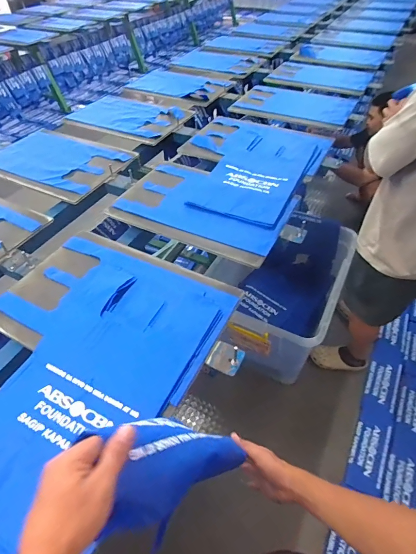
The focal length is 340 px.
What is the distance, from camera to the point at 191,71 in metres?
2.286

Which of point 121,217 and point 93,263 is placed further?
point 121,217

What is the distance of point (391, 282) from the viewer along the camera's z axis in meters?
1.232

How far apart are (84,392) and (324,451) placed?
4.015 feet

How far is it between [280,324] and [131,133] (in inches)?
47.08

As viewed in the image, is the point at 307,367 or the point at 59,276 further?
the point at 307,367

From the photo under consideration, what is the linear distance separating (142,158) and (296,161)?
752 mm

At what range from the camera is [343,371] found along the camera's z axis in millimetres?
1594

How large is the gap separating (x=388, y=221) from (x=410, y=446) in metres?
0.937

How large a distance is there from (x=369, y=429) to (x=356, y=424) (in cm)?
6.0

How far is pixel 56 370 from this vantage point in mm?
782

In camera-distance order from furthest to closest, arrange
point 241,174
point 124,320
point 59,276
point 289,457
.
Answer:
point 289,457 → point 241,174 → point 59,276 → point 124,320

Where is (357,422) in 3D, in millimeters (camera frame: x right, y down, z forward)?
(638, 622, 1450)

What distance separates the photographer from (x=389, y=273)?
1094mm

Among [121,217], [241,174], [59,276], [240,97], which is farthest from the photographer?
[240,97]

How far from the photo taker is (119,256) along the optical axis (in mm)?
1023

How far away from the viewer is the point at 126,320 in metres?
0.874

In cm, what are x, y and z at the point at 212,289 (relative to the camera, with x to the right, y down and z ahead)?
(1.3, 3.2, 92.0)

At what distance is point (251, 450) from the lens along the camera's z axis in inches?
23.55

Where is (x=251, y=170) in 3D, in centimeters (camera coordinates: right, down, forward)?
(17.7, -43.1, 135.0)

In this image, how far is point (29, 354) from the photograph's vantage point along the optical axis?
83.2 centimetres

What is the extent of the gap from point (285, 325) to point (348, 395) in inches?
16.76

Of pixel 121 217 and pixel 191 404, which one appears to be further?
pixel 191 404
